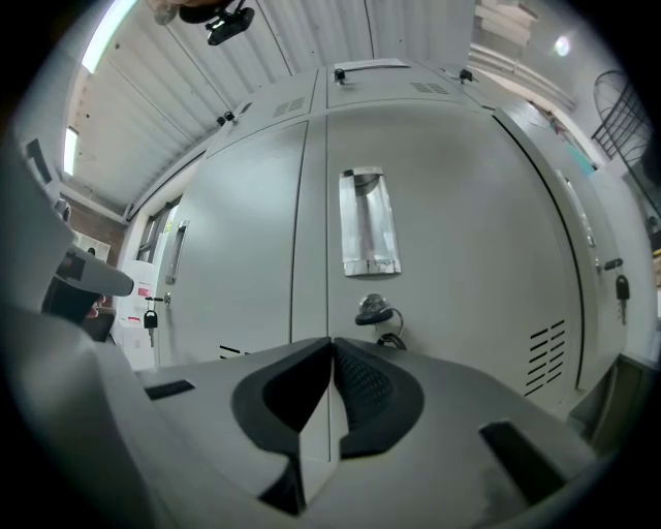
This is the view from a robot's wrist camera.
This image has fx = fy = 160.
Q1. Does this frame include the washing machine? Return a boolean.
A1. false

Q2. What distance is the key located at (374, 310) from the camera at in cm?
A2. 10.3

